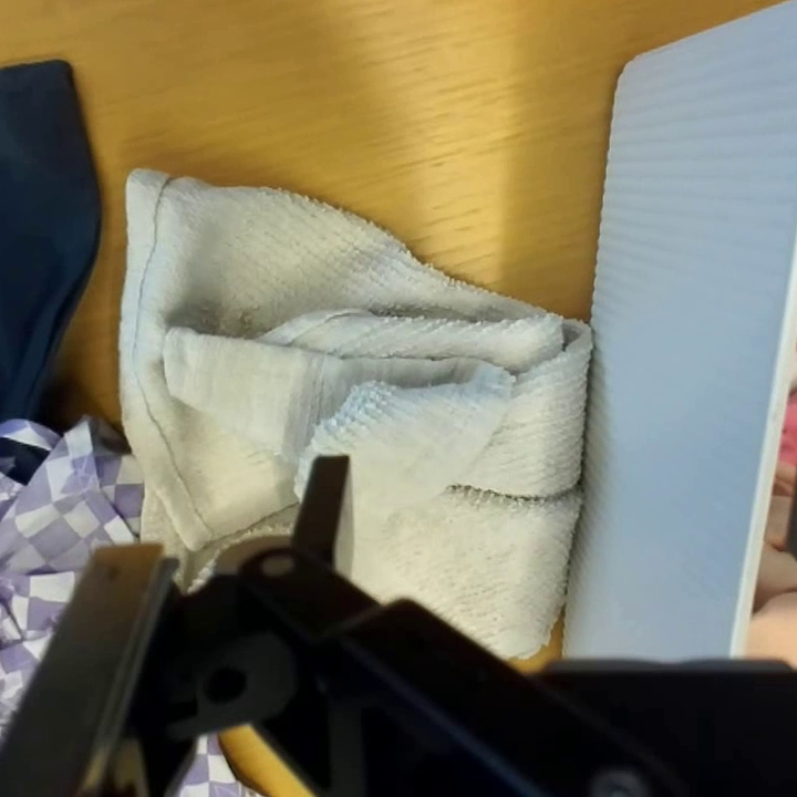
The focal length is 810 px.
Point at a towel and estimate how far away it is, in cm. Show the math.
Position in the image: (311, 350)
Endpoints: (119, 362), (579, 464)
Apparent span = √((579 - 119)² + (464 - 362)²) = 471 px
Actual span ≈ 19.5 cm
Depth = focal length × actual span / apparent span = 810 × 19.5 / 471 = 33.5 cm
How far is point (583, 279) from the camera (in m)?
0.36
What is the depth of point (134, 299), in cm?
30.5
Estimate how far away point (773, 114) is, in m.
0.21
